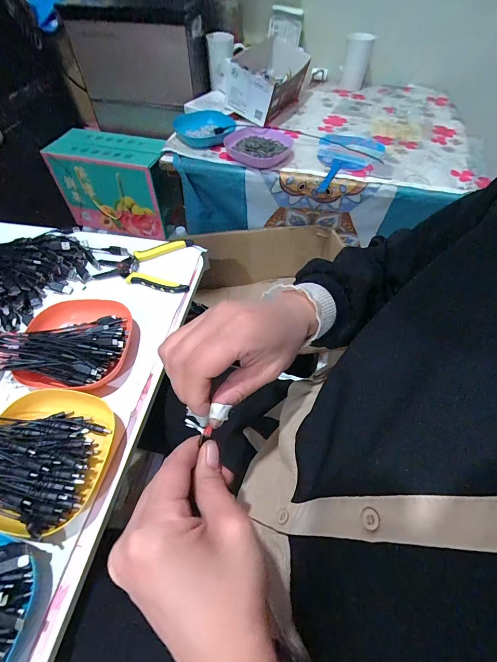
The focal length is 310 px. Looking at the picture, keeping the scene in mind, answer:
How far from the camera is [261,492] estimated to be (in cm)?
28.6

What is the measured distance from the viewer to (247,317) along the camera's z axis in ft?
0.68

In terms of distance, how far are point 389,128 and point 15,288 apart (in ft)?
2.89

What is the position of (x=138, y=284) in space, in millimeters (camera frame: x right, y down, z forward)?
(-177, -75, 497)

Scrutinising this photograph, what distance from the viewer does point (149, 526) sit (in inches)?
5.89

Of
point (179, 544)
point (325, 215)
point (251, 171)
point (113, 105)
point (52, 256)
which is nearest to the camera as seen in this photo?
point (179, 544)

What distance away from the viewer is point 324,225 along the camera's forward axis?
0.77m

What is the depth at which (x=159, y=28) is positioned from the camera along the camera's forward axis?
28.06 inches

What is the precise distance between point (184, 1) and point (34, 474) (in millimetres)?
1005

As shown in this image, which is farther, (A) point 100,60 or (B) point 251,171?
(A) point 100,60

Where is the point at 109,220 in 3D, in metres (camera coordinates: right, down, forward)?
(-0.434, -0.347, 0.967)

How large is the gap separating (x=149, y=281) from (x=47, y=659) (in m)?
0.42

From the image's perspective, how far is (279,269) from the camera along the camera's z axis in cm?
86.4

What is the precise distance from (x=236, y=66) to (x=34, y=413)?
0.77 metres

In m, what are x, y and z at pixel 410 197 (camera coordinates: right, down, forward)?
(0.338, -0.278, 0.644)

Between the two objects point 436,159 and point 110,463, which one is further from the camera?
point 436,159

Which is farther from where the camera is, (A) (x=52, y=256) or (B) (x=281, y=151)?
(B) (x=281, y=151)

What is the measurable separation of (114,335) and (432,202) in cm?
65.6

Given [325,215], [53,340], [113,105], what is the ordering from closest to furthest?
[53,340], [325,215], [113,105]

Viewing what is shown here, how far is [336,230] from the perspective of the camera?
778 millimetres

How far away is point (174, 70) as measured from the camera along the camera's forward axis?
77.5cm

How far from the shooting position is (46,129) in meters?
0.87

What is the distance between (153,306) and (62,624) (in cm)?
36.3
